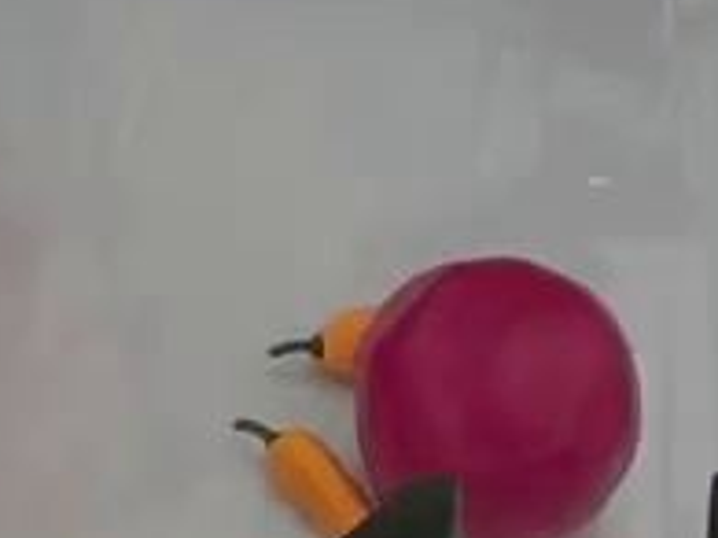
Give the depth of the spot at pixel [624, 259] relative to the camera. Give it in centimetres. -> roughly 34 centimetres
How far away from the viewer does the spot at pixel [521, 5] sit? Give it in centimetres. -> roughly 40 centimetres
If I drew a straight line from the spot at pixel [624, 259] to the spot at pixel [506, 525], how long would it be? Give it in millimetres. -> roughly 109 millimetres
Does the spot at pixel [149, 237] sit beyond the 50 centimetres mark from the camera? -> no
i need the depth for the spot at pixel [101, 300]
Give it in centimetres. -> roughly 33 centimetres
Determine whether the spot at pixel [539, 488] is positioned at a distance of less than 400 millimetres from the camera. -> yes
